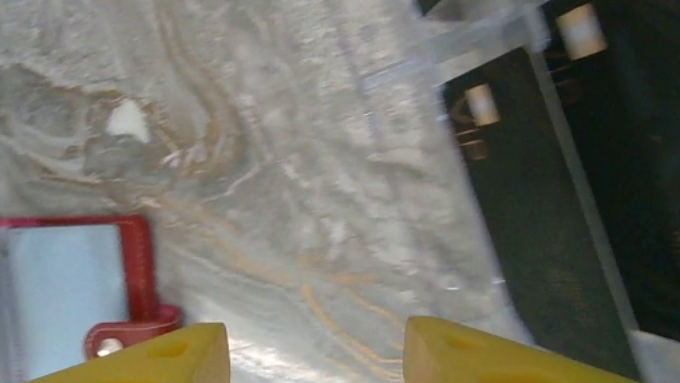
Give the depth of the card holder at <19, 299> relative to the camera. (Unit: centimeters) approx. 25.2 cm
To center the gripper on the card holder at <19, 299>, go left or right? left
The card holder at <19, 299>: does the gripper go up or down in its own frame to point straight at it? down
